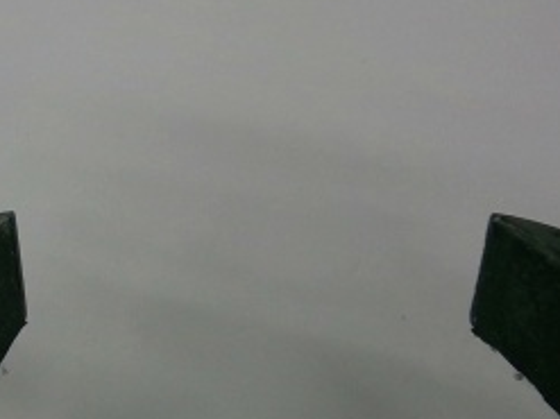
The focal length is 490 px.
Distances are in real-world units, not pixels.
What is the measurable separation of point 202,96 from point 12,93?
6.7cm

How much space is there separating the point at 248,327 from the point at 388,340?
0.036 meters

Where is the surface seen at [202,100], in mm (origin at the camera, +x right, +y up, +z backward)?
(-27, 39, -172)

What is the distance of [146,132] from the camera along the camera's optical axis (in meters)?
0.160

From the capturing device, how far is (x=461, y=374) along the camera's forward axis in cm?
13.2

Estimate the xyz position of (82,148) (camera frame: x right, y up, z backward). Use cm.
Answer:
(-6.4, 2.0, -15.2)

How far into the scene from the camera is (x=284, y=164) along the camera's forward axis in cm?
16.1

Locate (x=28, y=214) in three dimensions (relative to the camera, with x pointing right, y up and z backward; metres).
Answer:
(-0.074, -0.001, -0.135)

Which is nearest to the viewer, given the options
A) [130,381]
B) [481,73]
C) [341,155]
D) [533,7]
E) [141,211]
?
[130,381]

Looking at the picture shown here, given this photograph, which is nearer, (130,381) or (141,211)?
(130,381)

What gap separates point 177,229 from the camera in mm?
141

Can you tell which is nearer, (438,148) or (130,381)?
(130,381)

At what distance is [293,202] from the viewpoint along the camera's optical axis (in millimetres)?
153

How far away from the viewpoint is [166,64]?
0.179 m

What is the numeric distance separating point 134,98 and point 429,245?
0.352 feet

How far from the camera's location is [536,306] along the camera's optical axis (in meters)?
0.086

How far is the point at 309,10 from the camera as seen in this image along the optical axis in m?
0.211

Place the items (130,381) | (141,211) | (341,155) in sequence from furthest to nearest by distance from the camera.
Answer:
(341,155) > (141,211) > (130,381)

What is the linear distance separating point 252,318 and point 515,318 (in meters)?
0.062

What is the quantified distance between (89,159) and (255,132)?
0.182 feet

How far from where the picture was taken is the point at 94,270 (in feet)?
0.424

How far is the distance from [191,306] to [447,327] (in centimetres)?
6.8

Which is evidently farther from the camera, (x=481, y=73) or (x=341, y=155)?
(x=481, y=73)
